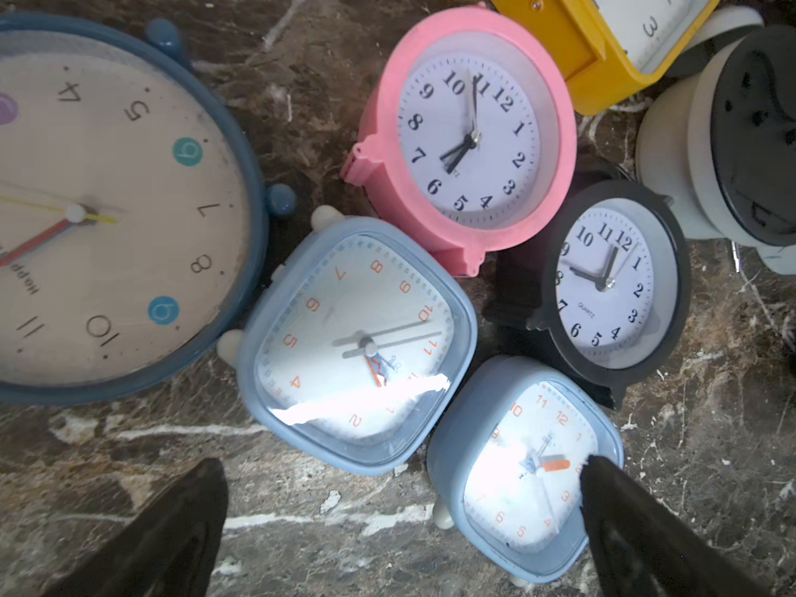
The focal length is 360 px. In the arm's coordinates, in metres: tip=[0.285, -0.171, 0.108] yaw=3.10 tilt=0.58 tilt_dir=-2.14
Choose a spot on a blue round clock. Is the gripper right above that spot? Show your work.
Blue round clock: at (81, 220)
Going straight down, the gripper lands at: (357, 402)
Gap right in the image ≈ -0.098 m
Gap up in the image ≈ 0.069 m
Image right, in the arm's axes = (cos(yaw), sin(yaw)) = (cos(3.10), sin(3.10)) = (-0.999, 0.042)
Image up, in the arm's axes = (-sin(yaw), cos(yaw)) = (-0.042, -0.999)
Move = gap right × image right + gap up × image up = -0.098 × (-0.999, 0.042) + 0.069 × (-0.042, -0.999) = (0.095, -0.073) m
Goal = tip + move = (0.285, -0.171) + (0.095, -0.073) = (0.380, -0.244) m
Distance to move = √(0.095² + (-0.073)²) = 0.120 m
Lined up (within 0.02 m)? 0.120 ≥ 0.02, so no
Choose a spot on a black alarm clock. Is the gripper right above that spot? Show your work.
Black alarm clock: at (591, 292)
Going straight down, the gripper lands at: (357, 402)
Gap right in the image ≈ 0.134 m
Gap up in the image ≈ 0.043 m
Image right, in the arm's axes = (cos(yaw), sin(yaw)) = (cos(3.10), sin(3.10)) = (-0.999, 0.042)
Image up, in the arm's axes = (-sin(yaw), cos(yaw)) = (-0.042, -0.999)
Move = gap right × image right + gap up × image up = 0.134 × (-0.999, 0.042) + 0.043 × (-0.042, -0.999) = (-0.136, -0.037) m
Goal = tip + move = (0.285, -0.171) + (-0.136, -0.037) = (0.149, -0.208) m
Distance to move = √((-0.136)² + (-0.037)²) = 0.141 m
Lined up (within 0.02 m)? 0.141 ≥ 0.02, so no
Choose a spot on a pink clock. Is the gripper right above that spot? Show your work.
Pink clock: at (463, 156)
Going straight down, the gripper lands at: (357, 402)
Gap right in the image ≈ 0.054 m
Gap up in the image ≈ 0.106 m
Image right, in the arm's axes = (cos(yaw), sin(yaw)) = (cos(3.10), sin(3.10)) = (-0.999, 0.042)
Image up, in the arm's axes = (-sin(yaw), cos(yaw)) = (-0.042, -0.999)
Move = gap right × image right + gap up × image up = 0.054 × (-0.999, 0.042) + 0.106 × (-0.042, -0.999) = (-0.058, -0.104) m
Goal = tip + move = (0.285, -0.171) + (-0.058, -0.104) = (0.227, -0.275) m
Distance to move = √((-0.058)² + (-0.104)²) = 0.119 m
Lined up (within 0.02 m)? 0.119 ≥ 0.02, so no
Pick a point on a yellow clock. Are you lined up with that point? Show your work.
Yellow clock: at (616, 11)
Going straight down, the gripper lands at: (357, 402)
Gap right in the image ≈ 0.146 m
Gap up in the image ≈ 0.190 m
Image right, in the arm's axes = (cos(yaw), sin(yaw)) = (cos(3.10), sin(3.10)) = (-0.999, 0.042)
Image up, in the arm's axes = (-sin(yaw), cos(yaw)) = (-0.042, -0.999)
Move = gap right × image right + gap up × image up = 0.146 × (-0.999, 0.042) + 0.190 × (-0.042, -0.999) = (-0.154, -0.184) m
Goal = tip + move = (0.285, -0.171) + (-0.154, -0.184) = (0.131, -0.355) m
Distance to move = √((-0.154)² + (-0.184)²) = 0.240 m
Lined up (within 0.02 m)? 0.240 ≥ 0.02, so no
